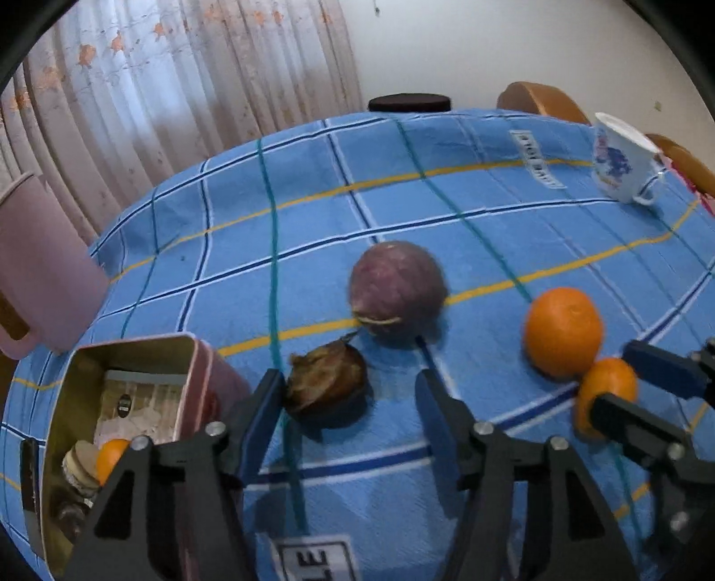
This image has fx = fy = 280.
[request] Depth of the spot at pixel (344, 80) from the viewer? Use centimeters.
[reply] Estimated at 160.1 centimeters.
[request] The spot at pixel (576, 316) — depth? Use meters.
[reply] Approximately 0.095 meters.
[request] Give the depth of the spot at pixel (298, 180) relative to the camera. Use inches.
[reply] Depth: 10.2 inches.
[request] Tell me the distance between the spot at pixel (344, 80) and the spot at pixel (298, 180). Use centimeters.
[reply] roughly 211.1 centimeters
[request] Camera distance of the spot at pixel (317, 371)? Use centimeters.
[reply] Approximately 11.5 centimeters.
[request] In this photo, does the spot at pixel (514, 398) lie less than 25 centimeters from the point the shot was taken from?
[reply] Yep
